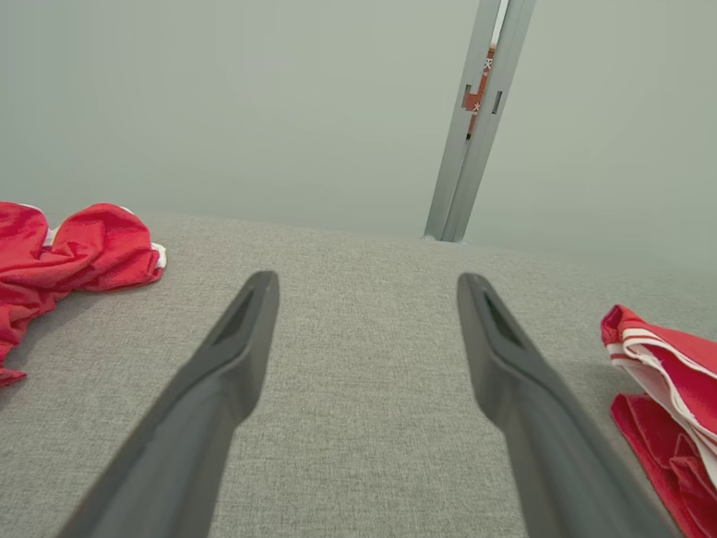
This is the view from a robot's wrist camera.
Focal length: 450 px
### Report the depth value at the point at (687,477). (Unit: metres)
0.240 m

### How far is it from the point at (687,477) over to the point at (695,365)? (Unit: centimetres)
6.1 cm

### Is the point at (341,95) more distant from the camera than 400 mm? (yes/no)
yes

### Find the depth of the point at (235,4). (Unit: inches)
24.8 in

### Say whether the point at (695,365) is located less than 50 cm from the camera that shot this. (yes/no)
yes

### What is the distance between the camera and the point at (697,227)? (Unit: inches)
33.2 in

